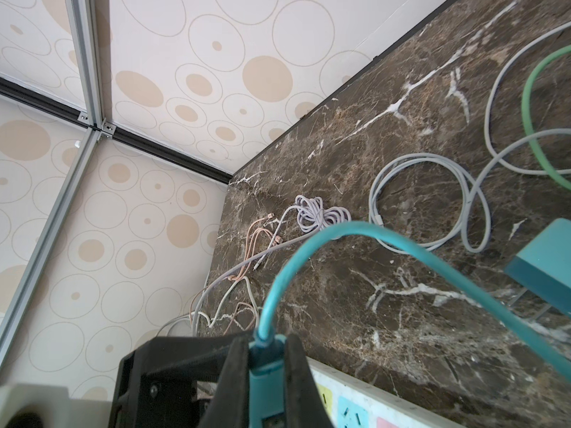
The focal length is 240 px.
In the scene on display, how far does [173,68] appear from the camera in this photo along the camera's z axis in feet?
1.589

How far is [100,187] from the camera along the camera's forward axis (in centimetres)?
65.8

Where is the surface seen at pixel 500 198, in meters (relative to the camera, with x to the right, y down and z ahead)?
(0.174, -0.012, 0.210)

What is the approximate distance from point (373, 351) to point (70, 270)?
2.418ft

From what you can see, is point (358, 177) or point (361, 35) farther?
point (361, 35)

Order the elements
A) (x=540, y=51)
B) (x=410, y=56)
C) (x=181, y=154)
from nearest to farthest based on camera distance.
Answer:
1. (x=540, y=51)
2. (x=410, y=56)
3. (x=181, y=154)

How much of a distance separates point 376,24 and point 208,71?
1.043 feet

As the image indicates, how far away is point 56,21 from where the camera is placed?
405 millimetres

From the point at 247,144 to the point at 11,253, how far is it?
0.637m

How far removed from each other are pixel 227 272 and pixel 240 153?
1.135 feet

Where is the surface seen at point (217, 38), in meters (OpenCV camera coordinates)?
(-0.124, -0.295, 0.418)

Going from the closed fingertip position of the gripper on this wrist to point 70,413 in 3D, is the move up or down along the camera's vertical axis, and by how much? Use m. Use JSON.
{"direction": "down", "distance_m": 0.037}

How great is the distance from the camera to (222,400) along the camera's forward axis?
0.062 m

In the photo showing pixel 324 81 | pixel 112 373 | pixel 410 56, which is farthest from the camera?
pixel 112 373

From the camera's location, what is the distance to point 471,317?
0.666ft

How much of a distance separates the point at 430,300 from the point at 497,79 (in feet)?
0.650

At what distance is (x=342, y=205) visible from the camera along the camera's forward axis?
0.352 metres

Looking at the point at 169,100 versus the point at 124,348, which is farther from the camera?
the point at 124,348

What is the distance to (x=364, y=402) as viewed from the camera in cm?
21.9

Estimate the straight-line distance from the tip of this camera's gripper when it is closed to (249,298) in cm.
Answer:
42.0

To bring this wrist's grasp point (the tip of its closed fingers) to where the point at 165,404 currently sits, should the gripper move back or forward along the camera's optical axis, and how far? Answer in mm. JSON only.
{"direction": "forward", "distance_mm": 53}

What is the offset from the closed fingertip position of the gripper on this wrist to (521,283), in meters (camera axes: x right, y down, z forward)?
(0.160, -0.008, 0.072)

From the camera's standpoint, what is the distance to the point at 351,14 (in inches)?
14.37

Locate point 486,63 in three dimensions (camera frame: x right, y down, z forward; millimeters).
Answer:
(195, -138, 248)

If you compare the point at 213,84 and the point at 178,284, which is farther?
the point at 178,284

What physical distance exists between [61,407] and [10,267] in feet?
2.299

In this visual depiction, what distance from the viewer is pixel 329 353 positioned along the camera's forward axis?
300mm
